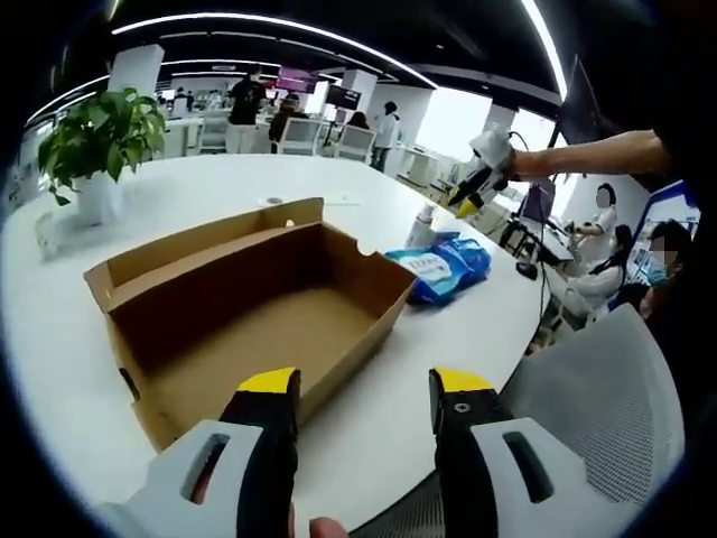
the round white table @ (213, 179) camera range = 56.6 centimeters
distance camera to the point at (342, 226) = 52.6 centimeters
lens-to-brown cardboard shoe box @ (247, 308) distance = 26.3 centimeters
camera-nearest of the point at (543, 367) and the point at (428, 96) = the point at (543, 367)
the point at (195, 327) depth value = 20.1 centimeters
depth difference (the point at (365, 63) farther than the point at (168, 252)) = 394.3 centimeters
